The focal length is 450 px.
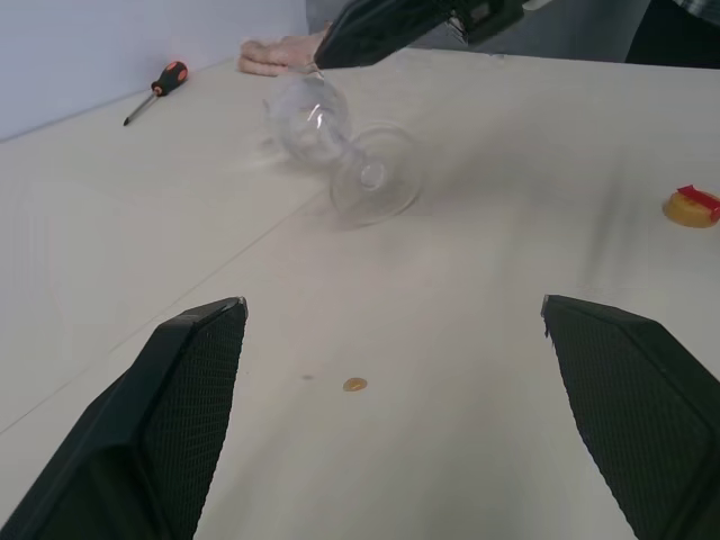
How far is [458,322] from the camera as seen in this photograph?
0.234 metres

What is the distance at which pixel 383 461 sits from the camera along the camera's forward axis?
0.584ft

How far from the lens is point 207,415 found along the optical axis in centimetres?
7.7

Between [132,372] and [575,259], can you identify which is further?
[575,259]

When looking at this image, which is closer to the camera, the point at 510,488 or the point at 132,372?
the point at 132,372

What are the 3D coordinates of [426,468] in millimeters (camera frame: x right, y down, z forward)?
(26, 77, 174)

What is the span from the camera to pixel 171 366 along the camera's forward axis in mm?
67

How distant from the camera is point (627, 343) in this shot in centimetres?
7.3

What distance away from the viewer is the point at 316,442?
18.6 centimetres

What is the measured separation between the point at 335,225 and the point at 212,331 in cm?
23.9

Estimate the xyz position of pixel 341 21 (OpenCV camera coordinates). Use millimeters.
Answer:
(-9, -118, 203)

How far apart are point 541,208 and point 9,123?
1.906 ft

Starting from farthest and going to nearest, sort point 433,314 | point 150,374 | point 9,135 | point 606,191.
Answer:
point 9,135 → point 606,191 → point 433,314 → point 150,374

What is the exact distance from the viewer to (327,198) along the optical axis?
343 millimetres

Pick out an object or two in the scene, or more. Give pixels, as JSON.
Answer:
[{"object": "clear stemmed wine glass", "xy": [338, 141]}]

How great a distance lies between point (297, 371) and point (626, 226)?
0.233m

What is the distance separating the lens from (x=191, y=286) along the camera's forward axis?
0.905 ft

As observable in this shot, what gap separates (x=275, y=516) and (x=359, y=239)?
0.182 meters
